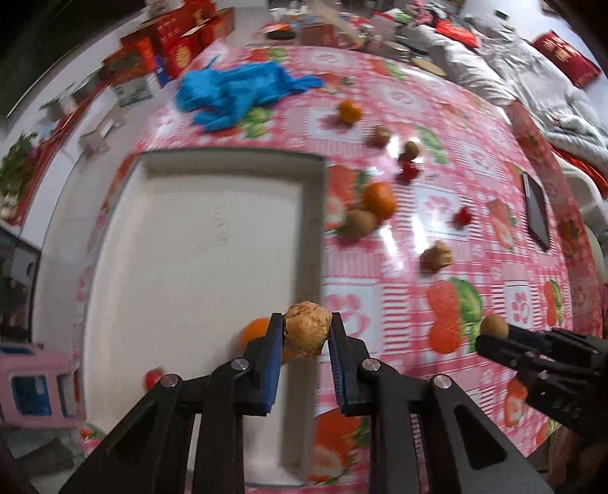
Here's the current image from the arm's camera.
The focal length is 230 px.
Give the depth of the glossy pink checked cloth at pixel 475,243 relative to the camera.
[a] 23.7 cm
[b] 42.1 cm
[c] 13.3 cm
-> a
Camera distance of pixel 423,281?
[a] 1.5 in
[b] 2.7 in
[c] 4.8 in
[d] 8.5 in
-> d
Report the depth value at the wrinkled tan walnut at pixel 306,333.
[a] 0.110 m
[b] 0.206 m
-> a
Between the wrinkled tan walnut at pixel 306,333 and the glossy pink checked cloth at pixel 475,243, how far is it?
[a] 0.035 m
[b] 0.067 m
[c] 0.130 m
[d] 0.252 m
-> d
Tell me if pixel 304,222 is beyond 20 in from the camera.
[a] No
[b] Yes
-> a
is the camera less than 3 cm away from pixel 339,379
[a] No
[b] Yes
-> a
